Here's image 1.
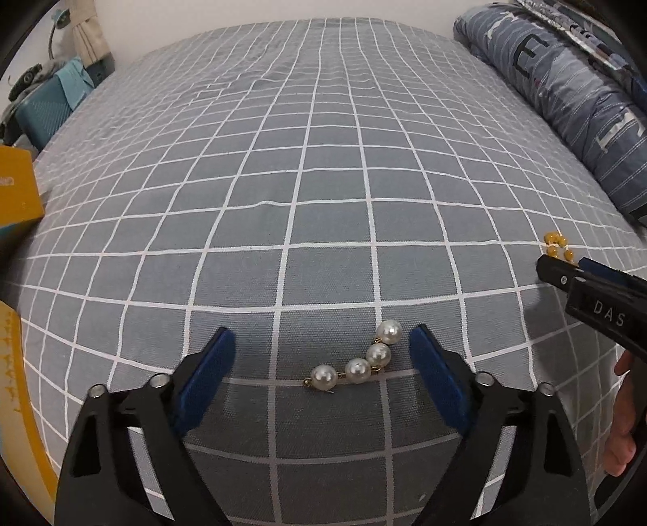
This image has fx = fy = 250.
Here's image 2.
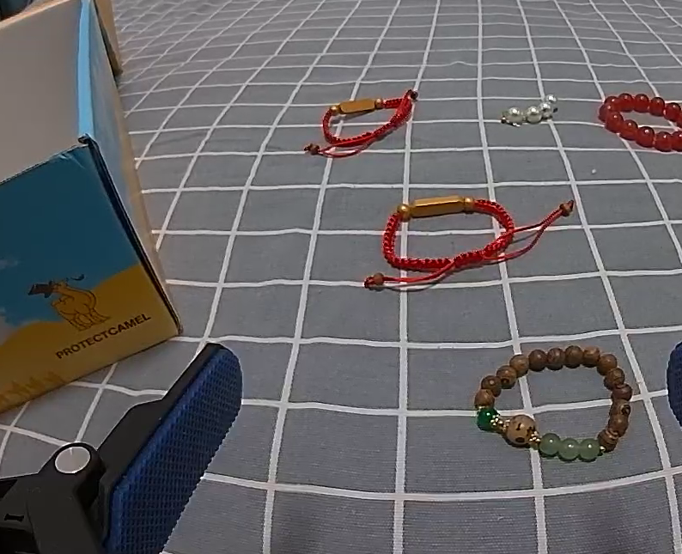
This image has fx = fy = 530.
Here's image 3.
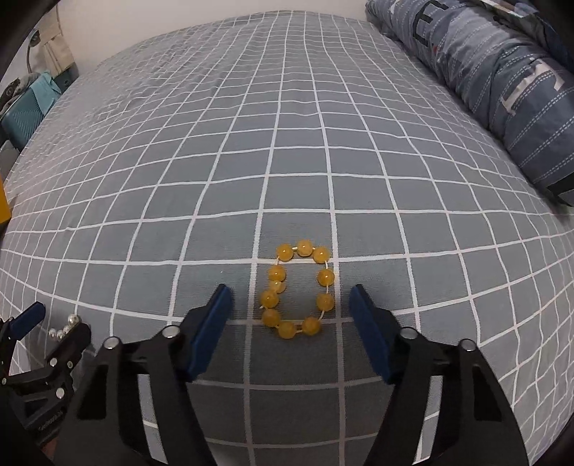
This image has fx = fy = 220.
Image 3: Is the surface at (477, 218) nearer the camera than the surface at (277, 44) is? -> Yes
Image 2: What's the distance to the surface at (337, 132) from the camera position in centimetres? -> 36.0
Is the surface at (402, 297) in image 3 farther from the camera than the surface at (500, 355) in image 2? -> No
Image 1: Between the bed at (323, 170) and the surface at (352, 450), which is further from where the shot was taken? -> bed at (323, 170)
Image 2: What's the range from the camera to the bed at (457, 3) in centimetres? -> 56.4
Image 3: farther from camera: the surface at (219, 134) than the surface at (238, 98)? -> No
